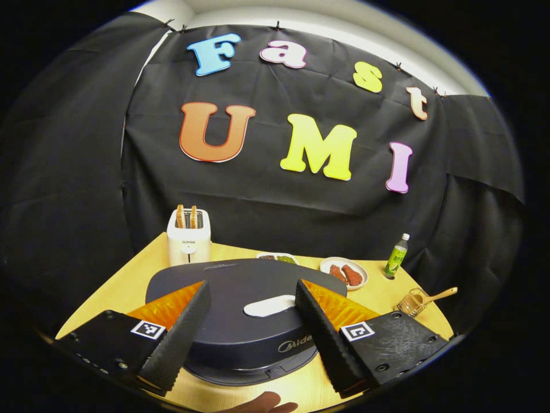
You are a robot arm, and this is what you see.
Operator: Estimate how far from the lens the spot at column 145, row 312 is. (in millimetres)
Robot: 72 millimetres.
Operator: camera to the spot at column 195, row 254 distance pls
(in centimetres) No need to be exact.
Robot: 43 centimetres.
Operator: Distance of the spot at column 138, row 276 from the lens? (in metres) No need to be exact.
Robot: 0.38 metres.
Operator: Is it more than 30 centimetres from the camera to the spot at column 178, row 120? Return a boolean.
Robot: True
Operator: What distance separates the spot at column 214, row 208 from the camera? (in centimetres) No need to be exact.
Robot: 77 centimetres.
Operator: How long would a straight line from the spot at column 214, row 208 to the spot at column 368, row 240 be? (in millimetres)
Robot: 837 millimetres.
